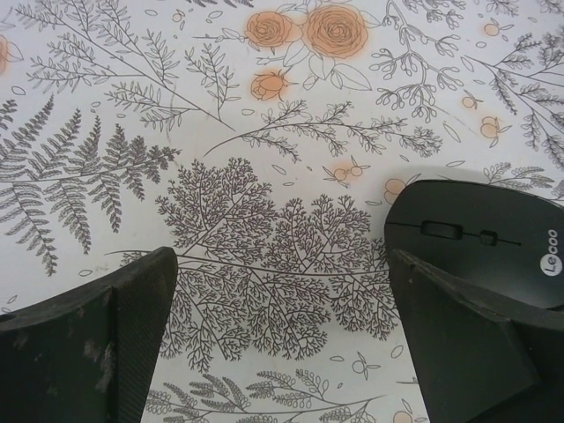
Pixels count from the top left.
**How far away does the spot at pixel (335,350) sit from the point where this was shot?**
About 6.6 in.

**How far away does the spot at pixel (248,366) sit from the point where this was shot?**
About 6.5 in.

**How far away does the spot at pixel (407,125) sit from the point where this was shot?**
About 7.7 in.

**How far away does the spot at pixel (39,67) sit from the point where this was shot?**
About 8.0 in.

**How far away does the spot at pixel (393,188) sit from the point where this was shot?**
About 7.3 in.

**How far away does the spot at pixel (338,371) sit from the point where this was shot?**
About 6.5 in.

